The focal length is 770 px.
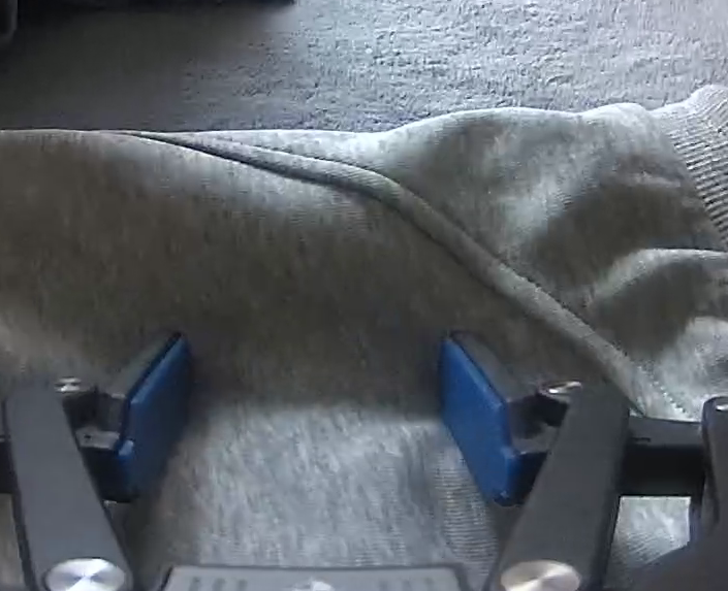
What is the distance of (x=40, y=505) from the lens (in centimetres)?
6.9

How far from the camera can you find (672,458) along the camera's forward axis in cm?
8.6

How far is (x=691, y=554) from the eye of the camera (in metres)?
0.061

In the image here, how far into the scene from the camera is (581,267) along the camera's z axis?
15.4 centimetres

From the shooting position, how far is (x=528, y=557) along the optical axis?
0.065 meters

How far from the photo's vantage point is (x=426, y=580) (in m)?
0.062

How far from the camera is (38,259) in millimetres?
150
